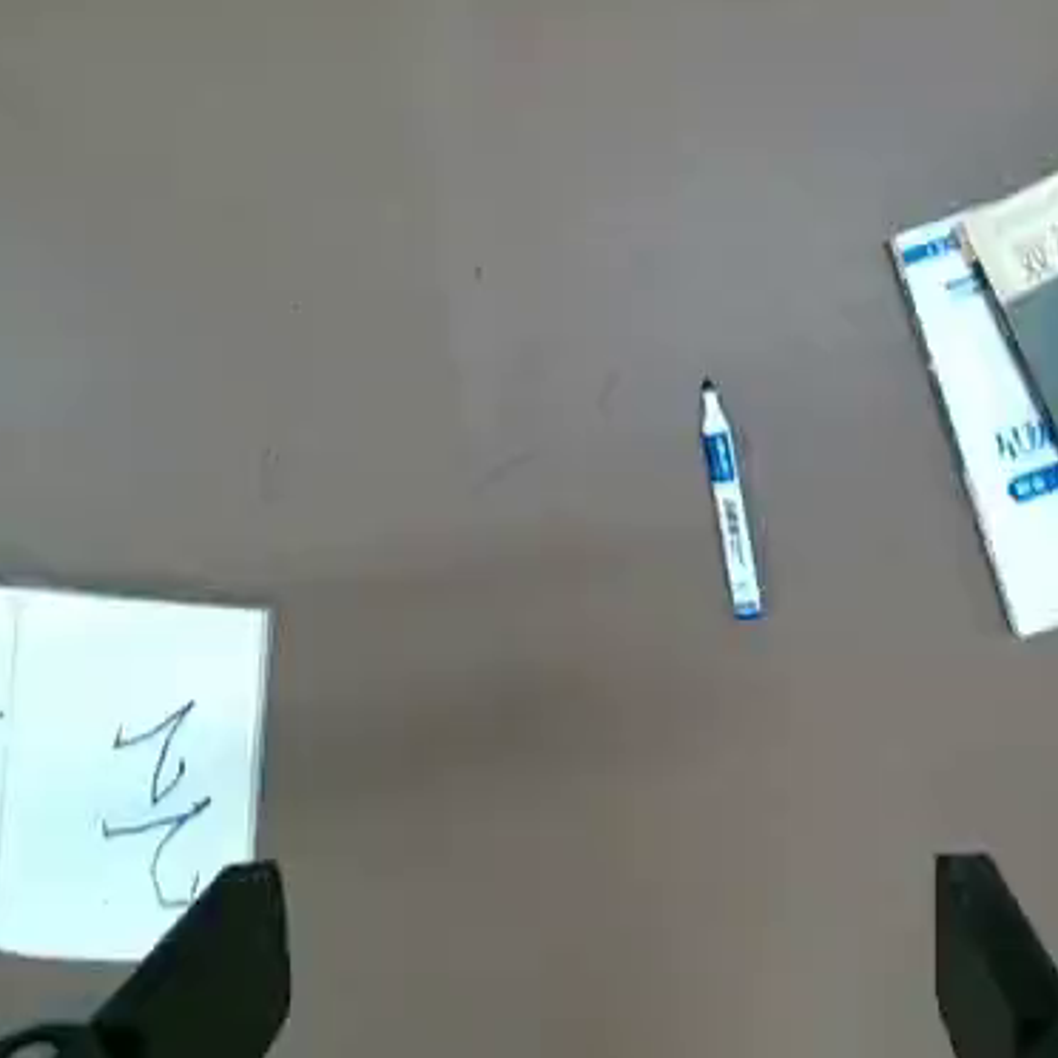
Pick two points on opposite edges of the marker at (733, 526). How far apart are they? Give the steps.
Physical size ≈ 13.7 cm
Edge pixels: (707, 381), (751, 619)
Apparent size = √((751 - 707)² + (619 - 381)²) = 242 px
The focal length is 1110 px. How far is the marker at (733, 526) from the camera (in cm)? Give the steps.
Distance from the camera = focal length × physical size / apparent size = 1110 × 13.7 / 242 = 62.8 cm
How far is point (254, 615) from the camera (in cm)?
62.0
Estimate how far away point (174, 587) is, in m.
0.625
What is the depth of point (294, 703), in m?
0.632
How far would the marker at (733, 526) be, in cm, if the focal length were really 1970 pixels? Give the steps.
Distance from the camera = focal length × physical size / apparent size = 1970 × 13.7 / 242 = 111.5 cm
